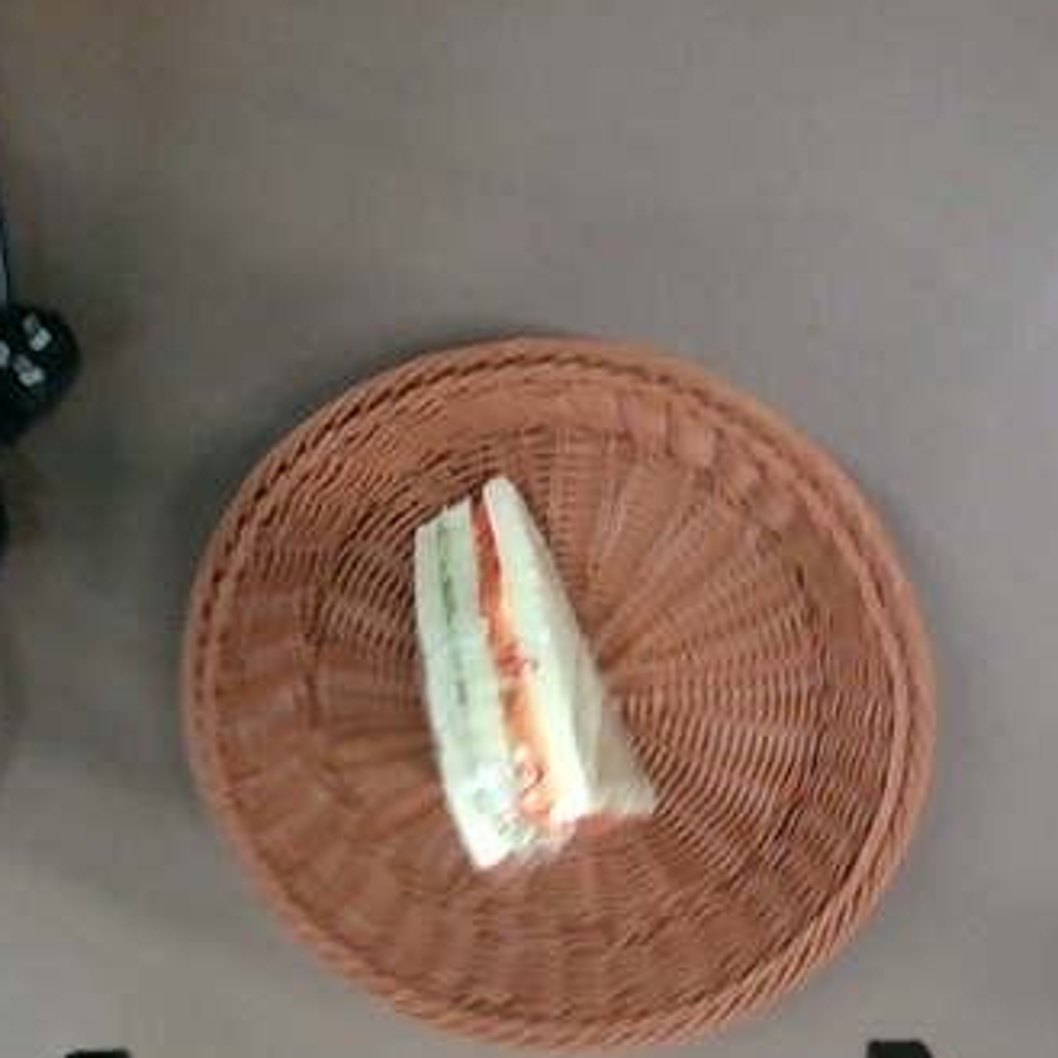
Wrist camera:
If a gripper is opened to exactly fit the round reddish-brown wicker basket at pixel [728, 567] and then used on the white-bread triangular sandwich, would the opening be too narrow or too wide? too wide
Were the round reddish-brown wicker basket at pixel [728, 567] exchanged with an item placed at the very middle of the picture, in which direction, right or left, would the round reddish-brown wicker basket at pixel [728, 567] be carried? left
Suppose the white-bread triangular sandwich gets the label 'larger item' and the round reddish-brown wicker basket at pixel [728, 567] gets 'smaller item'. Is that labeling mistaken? yes
